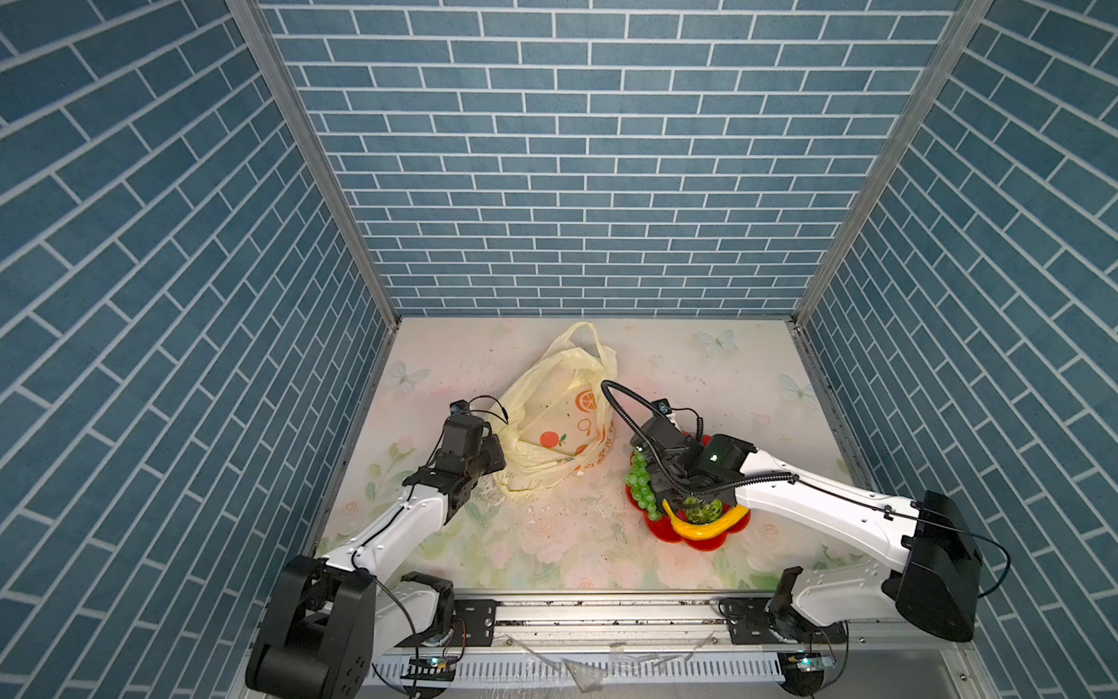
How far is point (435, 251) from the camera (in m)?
1.10
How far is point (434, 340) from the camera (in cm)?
119.3
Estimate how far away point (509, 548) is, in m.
0.84
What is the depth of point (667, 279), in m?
1.17
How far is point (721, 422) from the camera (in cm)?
102.7
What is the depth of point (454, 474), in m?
0.68
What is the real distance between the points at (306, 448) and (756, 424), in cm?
99.4
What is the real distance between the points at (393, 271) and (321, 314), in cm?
24.8
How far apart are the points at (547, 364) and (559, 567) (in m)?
0.41
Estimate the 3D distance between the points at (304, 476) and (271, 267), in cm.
82.8
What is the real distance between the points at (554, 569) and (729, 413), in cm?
53.9
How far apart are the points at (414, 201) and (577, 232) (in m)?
0.39
